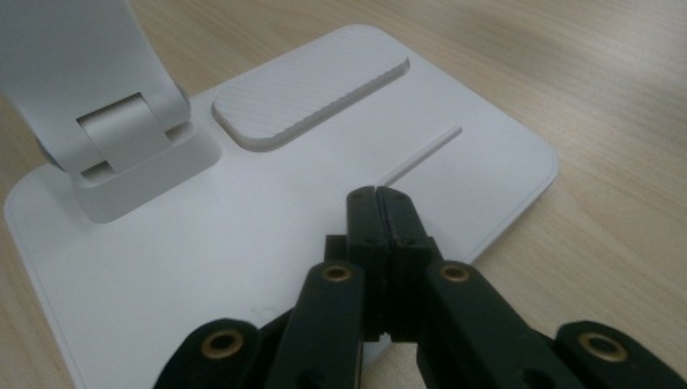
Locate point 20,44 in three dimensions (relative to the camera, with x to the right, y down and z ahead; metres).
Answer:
(-0.076, -0.035, 0.082)

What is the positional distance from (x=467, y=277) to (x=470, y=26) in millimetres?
199

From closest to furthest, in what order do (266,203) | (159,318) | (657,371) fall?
(657,371)
(159,318)
(266,203)

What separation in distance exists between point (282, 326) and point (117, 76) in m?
0.083

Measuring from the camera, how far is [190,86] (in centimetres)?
17.8

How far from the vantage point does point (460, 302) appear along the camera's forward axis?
6.0 centimetres

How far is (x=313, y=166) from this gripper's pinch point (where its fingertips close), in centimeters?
3.0

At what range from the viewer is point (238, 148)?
0.430 ft

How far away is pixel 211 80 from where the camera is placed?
18.1 centimetres

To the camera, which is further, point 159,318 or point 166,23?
point 166,23

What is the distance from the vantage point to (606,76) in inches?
7.46

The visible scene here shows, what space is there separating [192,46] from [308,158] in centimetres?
12.2

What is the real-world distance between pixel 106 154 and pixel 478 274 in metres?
0.104

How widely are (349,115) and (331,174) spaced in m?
0.030

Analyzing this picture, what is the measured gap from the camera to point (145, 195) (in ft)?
0.376

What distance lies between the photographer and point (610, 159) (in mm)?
155

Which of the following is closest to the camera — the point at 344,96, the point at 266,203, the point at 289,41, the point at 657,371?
the point at 657,371

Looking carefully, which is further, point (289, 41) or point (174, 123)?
point (289, 41)

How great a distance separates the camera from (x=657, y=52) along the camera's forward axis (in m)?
0.204

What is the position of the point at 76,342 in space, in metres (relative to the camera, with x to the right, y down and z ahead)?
(-0.070, 0.039, 0.092)

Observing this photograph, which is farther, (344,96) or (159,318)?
(344,96)

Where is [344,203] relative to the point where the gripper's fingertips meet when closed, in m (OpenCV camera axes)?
(-0.008, -0.003, 0.007)

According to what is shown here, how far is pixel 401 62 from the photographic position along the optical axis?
0.518 ft

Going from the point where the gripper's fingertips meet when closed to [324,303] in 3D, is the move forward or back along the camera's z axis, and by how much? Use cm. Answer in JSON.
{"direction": "back", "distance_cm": 5.2}

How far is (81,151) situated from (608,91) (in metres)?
0.231

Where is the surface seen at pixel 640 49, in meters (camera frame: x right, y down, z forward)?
(0.175, -0.085, 0.206)

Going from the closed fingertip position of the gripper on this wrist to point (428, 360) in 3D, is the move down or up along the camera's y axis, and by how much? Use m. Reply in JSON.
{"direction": "down", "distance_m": 0.026}
